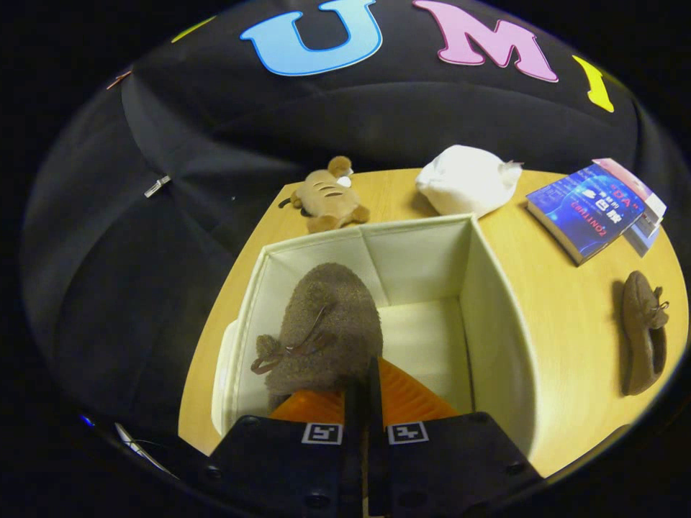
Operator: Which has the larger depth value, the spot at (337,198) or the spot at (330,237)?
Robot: the spot at (337,198)
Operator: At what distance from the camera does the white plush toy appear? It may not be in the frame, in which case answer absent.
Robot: 30.1 cm
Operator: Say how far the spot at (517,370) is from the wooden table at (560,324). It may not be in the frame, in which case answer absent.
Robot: 22.5 cm
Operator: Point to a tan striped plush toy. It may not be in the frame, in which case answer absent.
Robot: (327,197)
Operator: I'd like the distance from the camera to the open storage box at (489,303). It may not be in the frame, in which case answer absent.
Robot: 15.8 cm
